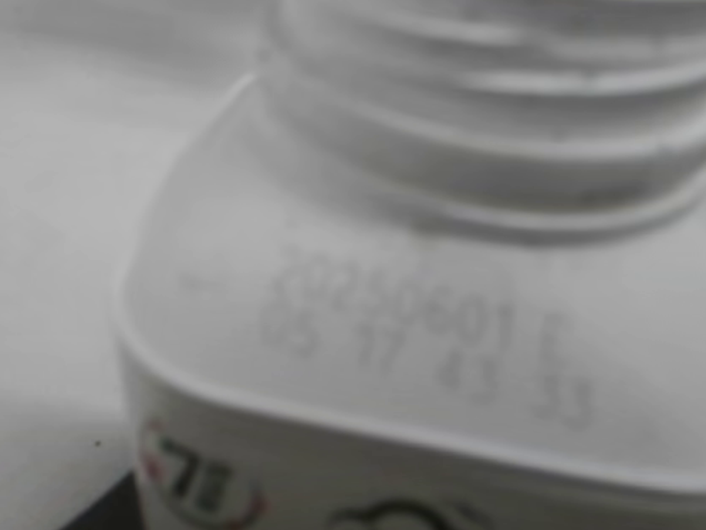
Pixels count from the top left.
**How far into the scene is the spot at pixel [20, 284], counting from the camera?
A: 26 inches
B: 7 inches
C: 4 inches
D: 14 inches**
B

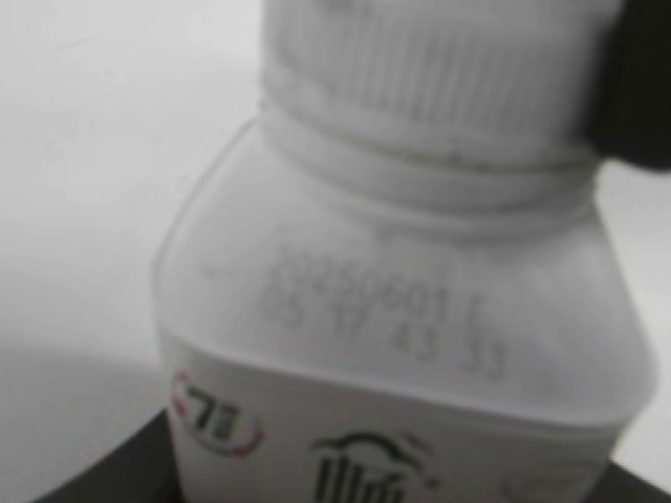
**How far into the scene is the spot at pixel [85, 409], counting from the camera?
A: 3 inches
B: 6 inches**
B

